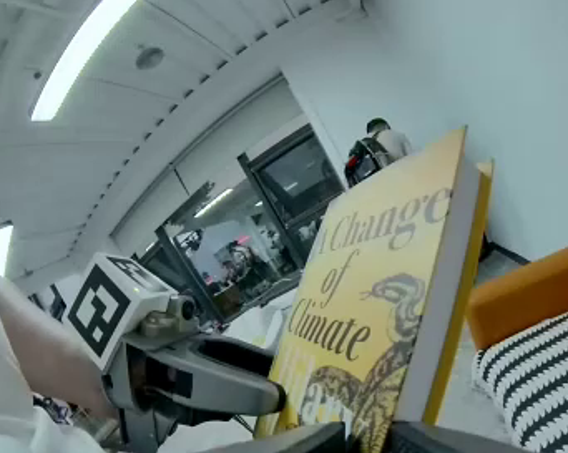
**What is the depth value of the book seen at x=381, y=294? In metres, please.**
Its depth is about 0.111 m.

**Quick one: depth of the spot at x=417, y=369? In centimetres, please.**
Estimated at 8.2 cm.

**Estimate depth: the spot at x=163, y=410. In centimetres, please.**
It's roughly 18.1 cm from the lens.

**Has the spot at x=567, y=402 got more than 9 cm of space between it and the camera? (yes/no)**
Yes.

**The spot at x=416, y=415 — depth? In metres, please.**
That's 0.075 m.

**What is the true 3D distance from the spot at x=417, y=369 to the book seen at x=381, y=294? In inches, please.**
They're about 1.6 in apart.

